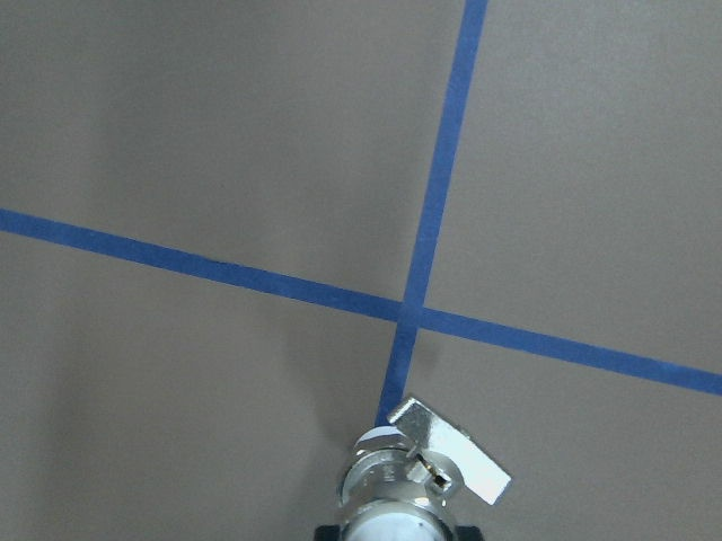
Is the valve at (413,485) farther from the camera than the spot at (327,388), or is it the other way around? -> Between the valve at (413,485) and the spot at (327,388), the object deeper in the scene is the spot at (327,388).
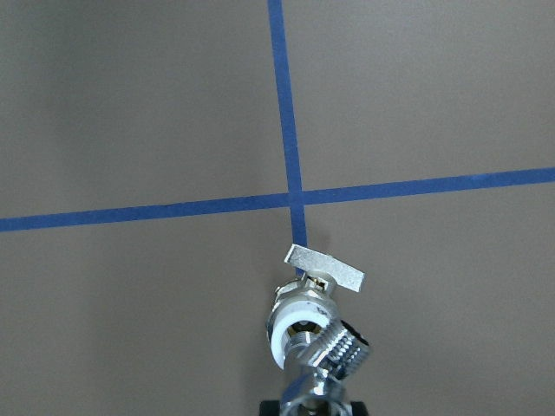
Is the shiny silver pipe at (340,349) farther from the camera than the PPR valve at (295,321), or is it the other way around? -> Between the shiny silver pipe at (340,349) and the PPR valve at (295,321), the object deeper in the scene is the PPR valve.
